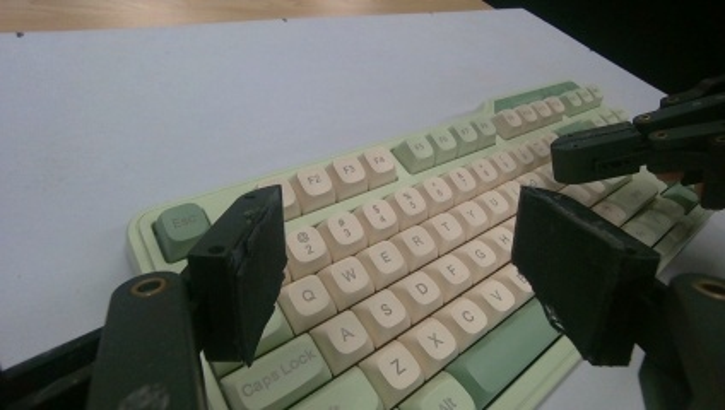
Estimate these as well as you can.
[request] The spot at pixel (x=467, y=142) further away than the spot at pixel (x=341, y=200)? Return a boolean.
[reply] True
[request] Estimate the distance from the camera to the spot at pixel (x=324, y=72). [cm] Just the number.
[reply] 30.6
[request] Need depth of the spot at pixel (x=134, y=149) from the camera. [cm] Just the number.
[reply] 20.7
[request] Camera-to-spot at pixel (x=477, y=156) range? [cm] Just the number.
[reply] 22.4
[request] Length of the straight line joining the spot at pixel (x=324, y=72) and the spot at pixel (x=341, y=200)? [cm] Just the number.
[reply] 17.0
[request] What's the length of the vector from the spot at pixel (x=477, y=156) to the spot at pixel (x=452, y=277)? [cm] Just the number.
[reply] 9.5
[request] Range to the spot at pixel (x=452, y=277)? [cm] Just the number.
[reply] 15.8
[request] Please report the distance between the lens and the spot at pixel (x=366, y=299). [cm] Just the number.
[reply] 14.5
